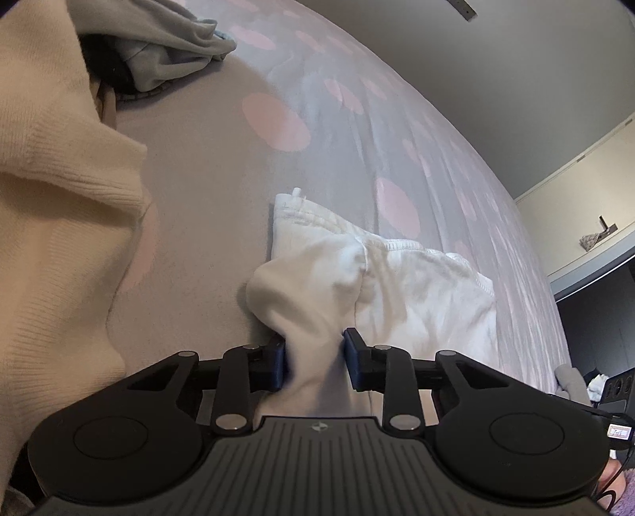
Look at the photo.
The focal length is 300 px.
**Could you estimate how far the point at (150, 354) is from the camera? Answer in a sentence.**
The estimated depth of the point at (150, 354) from the camera is 10.7 cm.

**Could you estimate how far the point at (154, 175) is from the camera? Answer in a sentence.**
The estimated depth of the point at (154, 175) from the camera is 14.4 cm.

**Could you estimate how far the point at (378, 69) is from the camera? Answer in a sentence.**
The estimated depth of the point at (378, 69) from the camera is 65.8 cm.

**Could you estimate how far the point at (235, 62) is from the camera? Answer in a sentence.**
The estimated depth of the point at (235, 62) from the camera is 24.9 cm.

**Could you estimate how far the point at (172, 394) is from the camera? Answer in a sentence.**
The estimated depth of the point at (172, 394) from the camera is 6.6 cm.

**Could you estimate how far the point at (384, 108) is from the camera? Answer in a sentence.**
The estimated depth of the point at (384, 108) from the camera is 45.7 cm.

